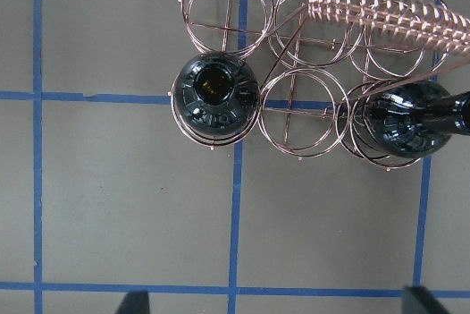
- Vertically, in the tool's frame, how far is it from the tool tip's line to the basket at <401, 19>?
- Move 0.112 metres up.
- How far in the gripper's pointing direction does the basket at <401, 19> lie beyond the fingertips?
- Still 0.033 metres.
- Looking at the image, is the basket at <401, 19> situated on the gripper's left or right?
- Right, as far as I can tell.
